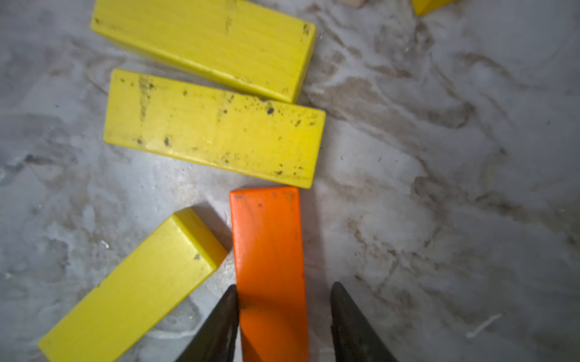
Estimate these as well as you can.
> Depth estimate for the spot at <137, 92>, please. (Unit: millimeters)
Depth: 84 millimeters.
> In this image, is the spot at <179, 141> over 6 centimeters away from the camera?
Yes
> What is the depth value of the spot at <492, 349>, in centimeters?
Around 9.3 centimeters.
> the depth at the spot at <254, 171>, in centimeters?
Its depth is about 8.3 centimeters.
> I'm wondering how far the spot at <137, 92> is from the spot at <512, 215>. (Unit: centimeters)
My estimate is 16.9 centimeters.
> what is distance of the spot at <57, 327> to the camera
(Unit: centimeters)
It's 9.3 centimeters away.
